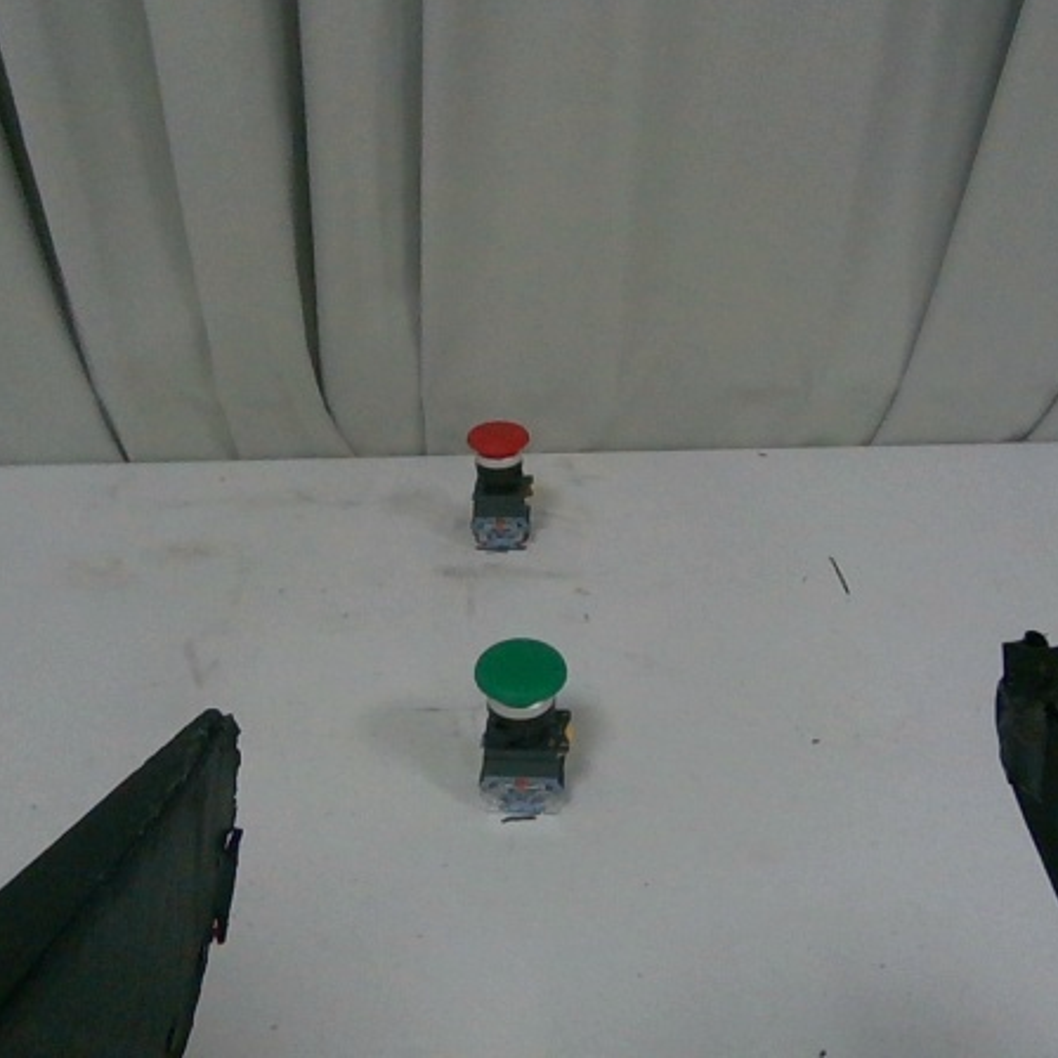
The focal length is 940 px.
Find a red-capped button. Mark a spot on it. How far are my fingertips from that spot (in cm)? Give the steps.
Where the fingertips would meet: pixel (580, 713), depth ≈ 10.0 cm
Red-capped button: pixel (497, 438), depth ≈ 57.1 cm
Ahead = object depth - fingertip depth = 57.1 - 10.0 = 47.1 cm
Right of the fingertips ≈ -1.4 cm
Down from the fingertips ≈ -6.1 cm
Distance = √(ahead² + right² + down²) = √(47.1² + (-1.4)² + (-6.1)²) = 47.5 cm
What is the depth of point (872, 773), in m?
0.43
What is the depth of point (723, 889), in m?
0.38
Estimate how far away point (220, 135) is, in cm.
54.9
